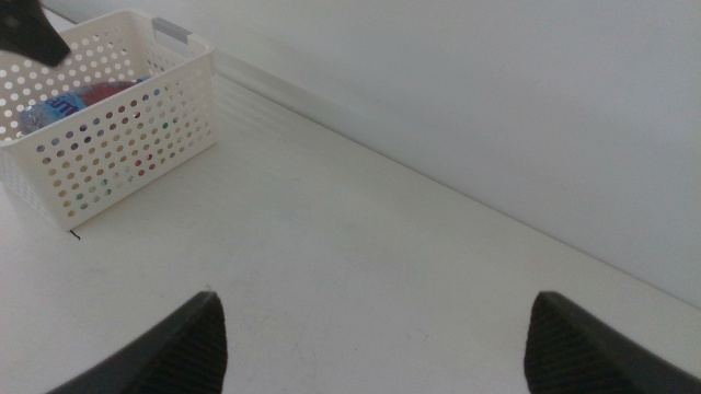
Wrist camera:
distance camera to the surface at <225, 65>	33.4 inches
farther of the surface at <483, 308> and the surface at <424, 101>	the surface at <424, 101>
measured distance the surface at <483, 308> to the surface at <225, 65>	23.1 inches
the surface at <313, 373>/the surface at <617, 311> closer to camera	the surface at <313, 373>
depth at the surface at <698, 101>	16.8 inches
